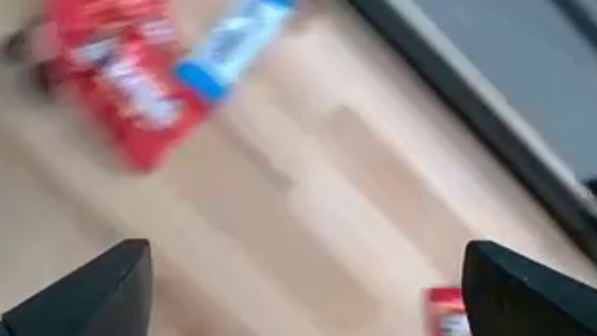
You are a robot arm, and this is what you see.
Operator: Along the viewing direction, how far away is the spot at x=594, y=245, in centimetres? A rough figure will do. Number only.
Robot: 46
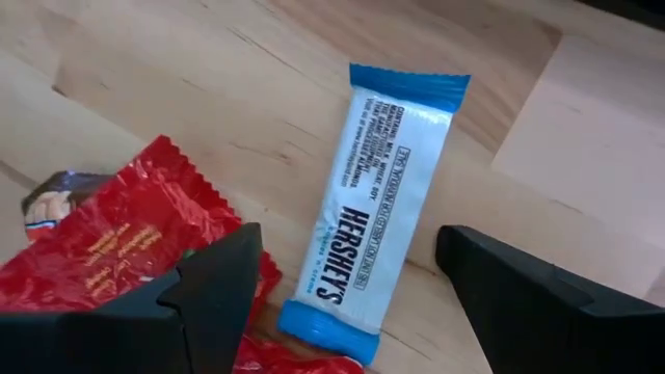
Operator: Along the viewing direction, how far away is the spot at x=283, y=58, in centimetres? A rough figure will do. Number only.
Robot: 11
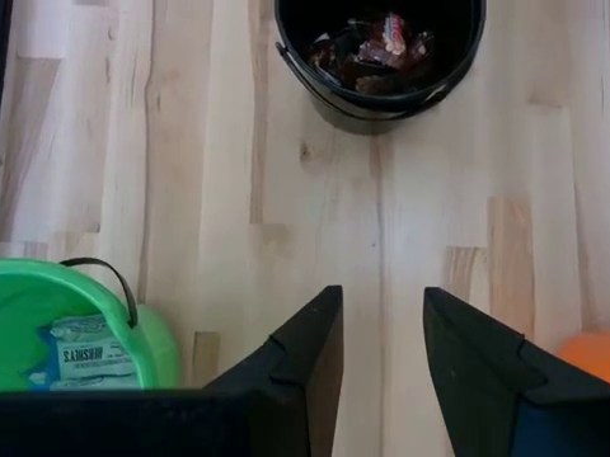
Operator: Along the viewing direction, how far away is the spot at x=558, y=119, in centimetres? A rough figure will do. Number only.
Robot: 38
